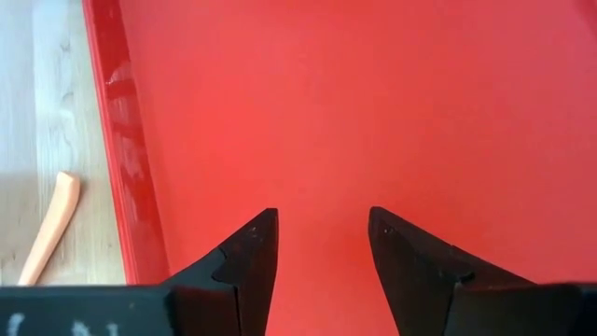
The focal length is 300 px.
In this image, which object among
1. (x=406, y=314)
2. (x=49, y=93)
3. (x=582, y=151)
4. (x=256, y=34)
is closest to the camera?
(x=406, y=314)

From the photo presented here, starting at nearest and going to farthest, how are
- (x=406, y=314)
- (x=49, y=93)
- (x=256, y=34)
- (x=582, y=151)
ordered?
(x=406, y=314) < (x=582, y=151) < (x=256, y=34) < (x=49, y=93)

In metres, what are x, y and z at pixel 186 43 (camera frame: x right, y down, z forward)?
(-0.093, -0.103, 0.242)

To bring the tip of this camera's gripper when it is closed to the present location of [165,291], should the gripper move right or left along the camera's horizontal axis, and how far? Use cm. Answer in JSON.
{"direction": "left", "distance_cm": 2.6}

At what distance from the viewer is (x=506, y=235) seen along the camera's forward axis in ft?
0.559

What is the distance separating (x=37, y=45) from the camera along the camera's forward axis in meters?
0.297

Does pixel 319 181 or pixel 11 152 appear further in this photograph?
pixel 11 152

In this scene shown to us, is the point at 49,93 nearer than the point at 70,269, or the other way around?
the point at 70,269

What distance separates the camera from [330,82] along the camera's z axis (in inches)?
8.27

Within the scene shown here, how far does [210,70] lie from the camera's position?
23.3 centimetres

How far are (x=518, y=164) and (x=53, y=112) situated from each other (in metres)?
0.375

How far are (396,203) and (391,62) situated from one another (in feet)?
0.309

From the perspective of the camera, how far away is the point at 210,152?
221mm

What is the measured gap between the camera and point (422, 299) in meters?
0.072

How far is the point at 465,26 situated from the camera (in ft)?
0.638

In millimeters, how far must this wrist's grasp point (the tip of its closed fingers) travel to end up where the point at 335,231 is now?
87

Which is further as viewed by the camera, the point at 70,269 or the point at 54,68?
the point at 54,68

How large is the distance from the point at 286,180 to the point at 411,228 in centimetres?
12.9

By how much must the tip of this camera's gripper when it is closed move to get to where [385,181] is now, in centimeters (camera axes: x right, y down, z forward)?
(4.4, -1.2, 8.2)

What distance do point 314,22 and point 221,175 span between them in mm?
131

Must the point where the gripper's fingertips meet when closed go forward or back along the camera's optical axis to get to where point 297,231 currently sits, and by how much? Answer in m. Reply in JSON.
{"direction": "forward", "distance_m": 0.090}

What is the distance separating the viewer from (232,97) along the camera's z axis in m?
0.225

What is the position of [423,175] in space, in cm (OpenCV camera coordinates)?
(7.6, 0.2, 18.7)

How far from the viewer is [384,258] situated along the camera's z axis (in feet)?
0.312

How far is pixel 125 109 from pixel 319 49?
0.511ft

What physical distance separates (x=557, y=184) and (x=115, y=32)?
1.096 feet

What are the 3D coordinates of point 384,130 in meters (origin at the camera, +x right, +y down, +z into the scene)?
(0.055, -0.027, 0.197)
